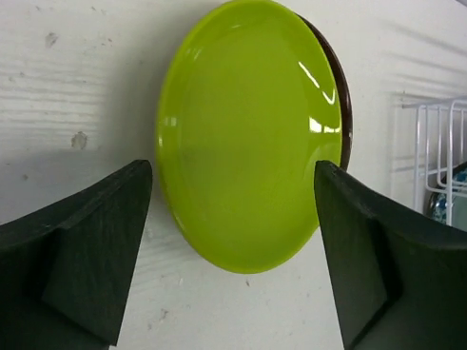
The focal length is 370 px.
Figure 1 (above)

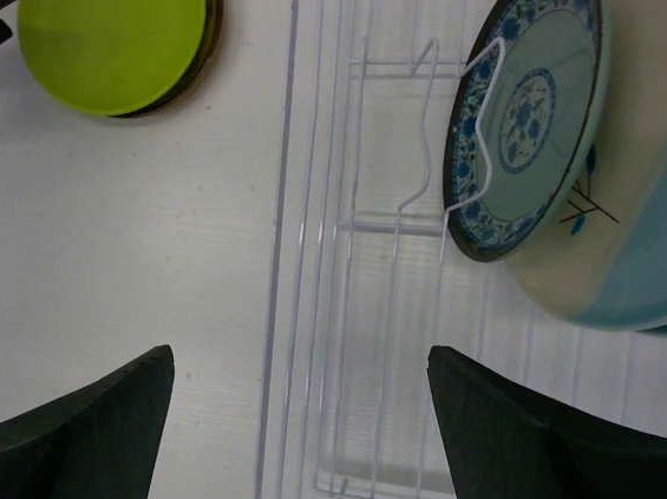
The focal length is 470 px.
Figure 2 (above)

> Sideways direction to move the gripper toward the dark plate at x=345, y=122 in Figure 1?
right
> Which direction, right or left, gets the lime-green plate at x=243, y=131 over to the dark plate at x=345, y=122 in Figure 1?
right
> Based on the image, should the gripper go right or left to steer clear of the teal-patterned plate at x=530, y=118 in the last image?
left
